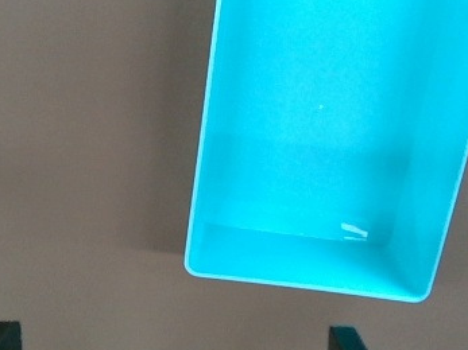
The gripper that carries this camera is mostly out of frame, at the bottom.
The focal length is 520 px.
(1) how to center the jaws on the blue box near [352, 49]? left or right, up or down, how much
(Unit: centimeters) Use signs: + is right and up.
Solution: [+15.9, +11.6]
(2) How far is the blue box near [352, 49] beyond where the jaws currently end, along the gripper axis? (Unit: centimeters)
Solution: 39.3
